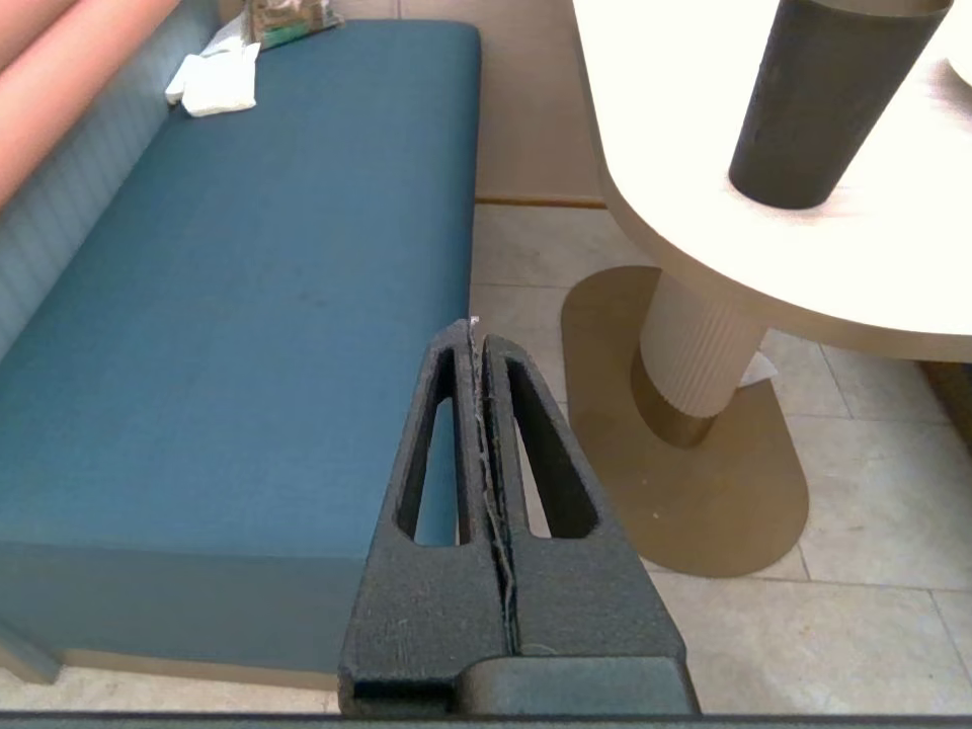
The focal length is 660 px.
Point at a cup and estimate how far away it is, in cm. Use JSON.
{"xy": [825, 96], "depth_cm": 34.9}
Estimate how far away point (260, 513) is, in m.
0.60
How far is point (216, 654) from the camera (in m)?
0.80
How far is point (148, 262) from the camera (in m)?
0.85
